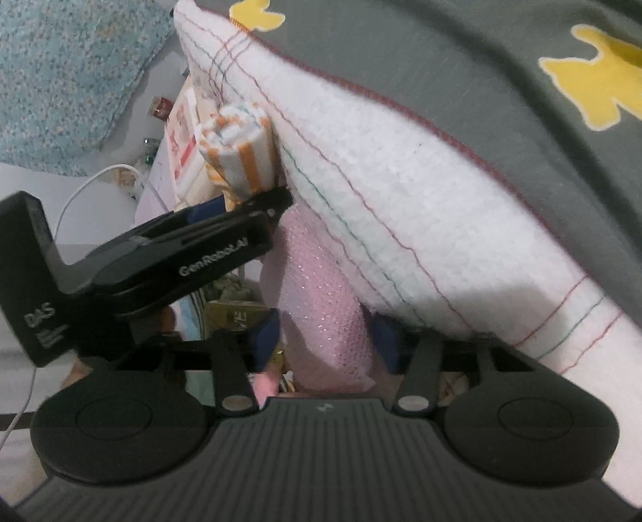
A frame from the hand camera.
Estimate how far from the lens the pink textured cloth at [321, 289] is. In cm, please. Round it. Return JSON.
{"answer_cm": 13}
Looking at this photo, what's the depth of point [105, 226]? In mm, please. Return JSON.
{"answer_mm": 1574}
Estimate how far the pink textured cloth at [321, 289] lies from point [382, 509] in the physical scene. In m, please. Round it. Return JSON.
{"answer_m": 0.10}
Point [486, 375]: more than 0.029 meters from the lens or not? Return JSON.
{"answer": true}
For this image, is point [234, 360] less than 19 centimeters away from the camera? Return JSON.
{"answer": true}
